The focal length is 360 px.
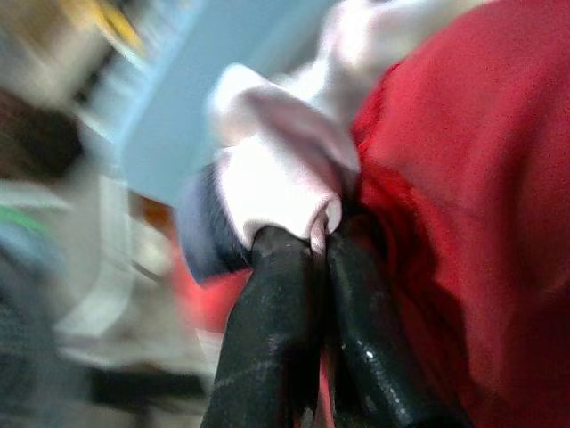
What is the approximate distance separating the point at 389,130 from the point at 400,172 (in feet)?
0.04

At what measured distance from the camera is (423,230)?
3.63 inches

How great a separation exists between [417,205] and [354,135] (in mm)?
27

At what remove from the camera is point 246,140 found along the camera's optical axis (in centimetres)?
9.3

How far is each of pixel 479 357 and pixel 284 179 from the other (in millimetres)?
59

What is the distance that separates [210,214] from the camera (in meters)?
0.10

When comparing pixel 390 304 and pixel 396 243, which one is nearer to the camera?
pixel 390 304

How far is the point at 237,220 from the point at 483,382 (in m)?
0.07

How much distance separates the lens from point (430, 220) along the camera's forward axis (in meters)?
0.09

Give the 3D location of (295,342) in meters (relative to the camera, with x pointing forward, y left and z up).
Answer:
(0.058, -0.001, -0.021)

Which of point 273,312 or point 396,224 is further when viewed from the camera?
point 396,224

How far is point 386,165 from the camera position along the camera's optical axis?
0.318 ft

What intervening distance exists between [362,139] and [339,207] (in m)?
0.03

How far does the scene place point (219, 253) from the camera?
0.10 m

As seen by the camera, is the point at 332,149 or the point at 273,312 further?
the point at 332,149

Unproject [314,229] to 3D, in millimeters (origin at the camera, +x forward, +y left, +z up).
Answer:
(83, -6, -4)

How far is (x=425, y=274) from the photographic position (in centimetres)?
9.2

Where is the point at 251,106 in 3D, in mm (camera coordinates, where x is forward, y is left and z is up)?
(90, 9, 27)

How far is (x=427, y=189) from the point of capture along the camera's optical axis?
0.294 ft

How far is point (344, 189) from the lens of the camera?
9.8cm

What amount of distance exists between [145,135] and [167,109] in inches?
1.09
